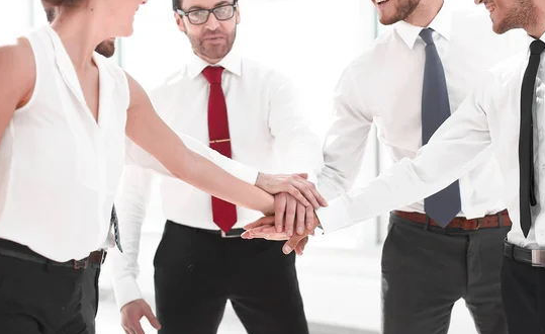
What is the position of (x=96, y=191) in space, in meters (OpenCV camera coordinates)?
(-0.40, 0.06, 1.62)

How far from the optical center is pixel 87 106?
1.62 metres

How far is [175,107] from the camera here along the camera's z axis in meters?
2.75

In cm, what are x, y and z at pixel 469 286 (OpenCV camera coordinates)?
(69, 42, 246)

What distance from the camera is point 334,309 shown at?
484 cm

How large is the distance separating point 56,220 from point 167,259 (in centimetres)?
107

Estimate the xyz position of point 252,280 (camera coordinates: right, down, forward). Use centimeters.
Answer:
(-7, 41, 251)

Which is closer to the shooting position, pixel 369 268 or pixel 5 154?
pixel 5 154

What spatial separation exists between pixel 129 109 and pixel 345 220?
0.92 meters

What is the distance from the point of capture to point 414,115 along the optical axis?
104 inches

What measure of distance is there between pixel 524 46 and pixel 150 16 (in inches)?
149

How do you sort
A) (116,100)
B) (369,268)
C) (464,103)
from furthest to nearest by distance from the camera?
(369,268) > (464,103) > (116,100)

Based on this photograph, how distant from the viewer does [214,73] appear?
273 cm

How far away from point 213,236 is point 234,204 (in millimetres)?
138

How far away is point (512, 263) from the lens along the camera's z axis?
1864mm

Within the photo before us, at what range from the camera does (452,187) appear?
8.22 ft

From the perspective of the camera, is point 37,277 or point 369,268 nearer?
point 37,277

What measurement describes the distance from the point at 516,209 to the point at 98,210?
43.4 inches

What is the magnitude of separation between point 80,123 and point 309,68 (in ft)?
11.7

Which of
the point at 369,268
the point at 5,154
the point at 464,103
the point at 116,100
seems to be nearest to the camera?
the point at 5,154

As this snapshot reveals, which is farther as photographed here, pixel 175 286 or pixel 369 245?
pixel 369 245

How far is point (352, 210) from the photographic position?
2.49 meters

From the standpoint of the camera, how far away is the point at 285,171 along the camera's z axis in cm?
273
